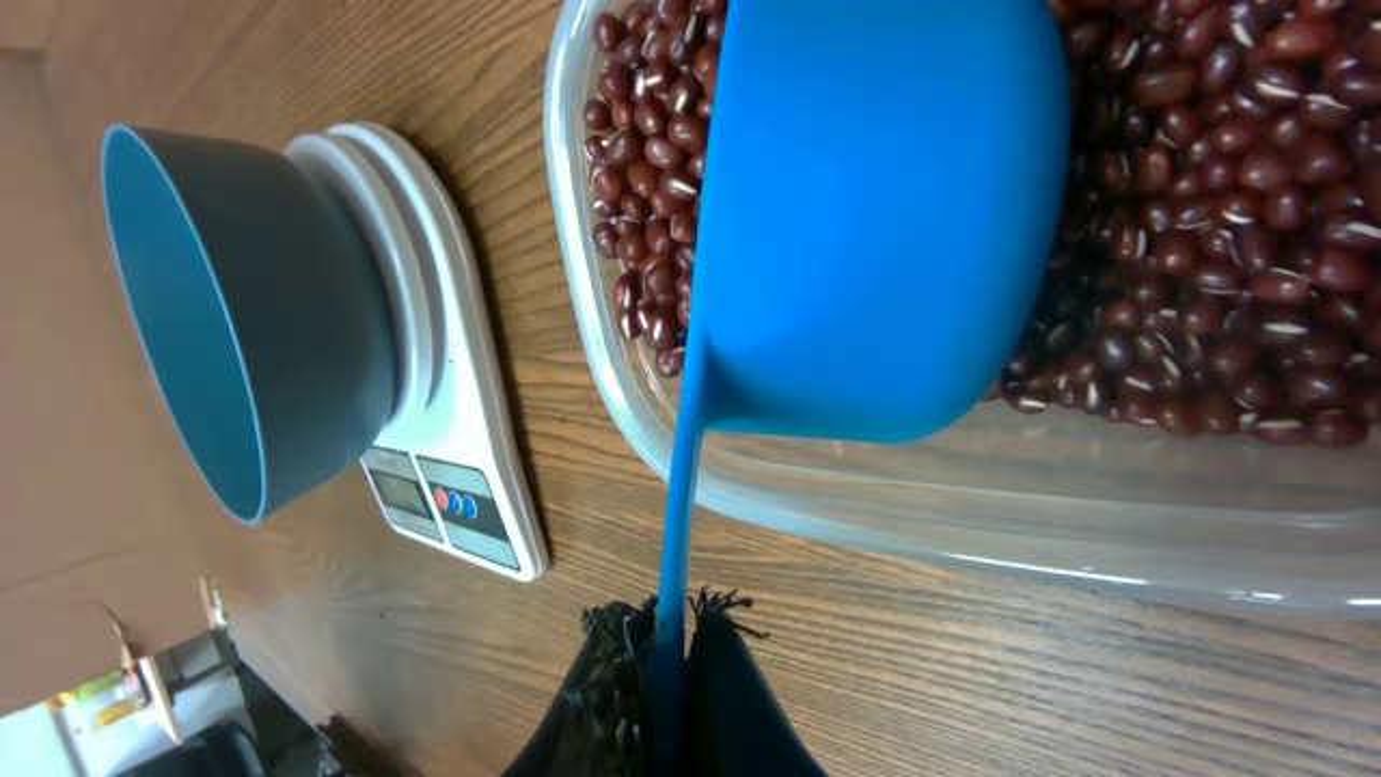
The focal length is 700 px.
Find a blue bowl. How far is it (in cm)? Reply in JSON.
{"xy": [255, 298], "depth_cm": 23.6}
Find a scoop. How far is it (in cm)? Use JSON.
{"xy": [890, 132], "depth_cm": 9.6}
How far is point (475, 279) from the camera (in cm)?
30.2
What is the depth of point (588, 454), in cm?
29.6
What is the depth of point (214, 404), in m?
0.354
